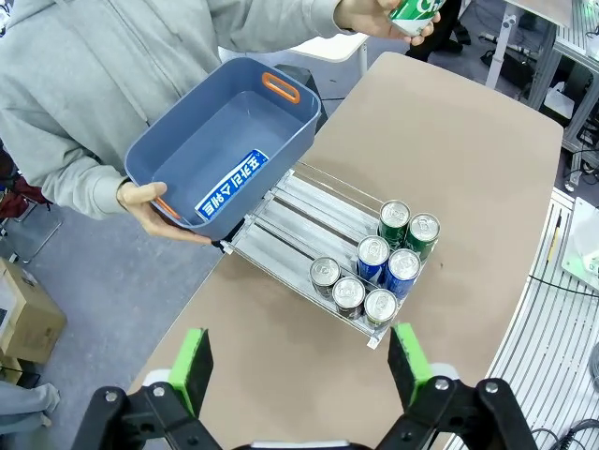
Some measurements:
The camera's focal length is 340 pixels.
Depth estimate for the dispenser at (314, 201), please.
29.1 in.
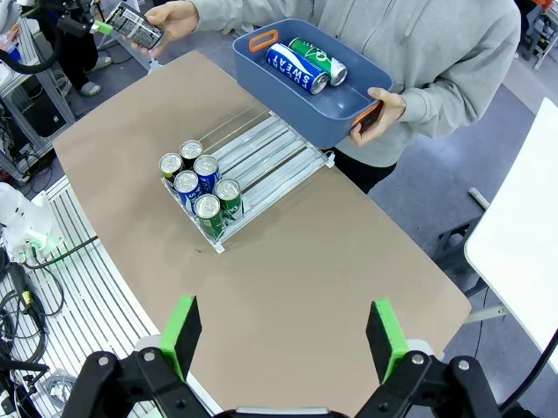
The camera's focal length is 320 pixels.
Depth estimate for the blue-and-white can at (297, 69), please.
22.9 in.
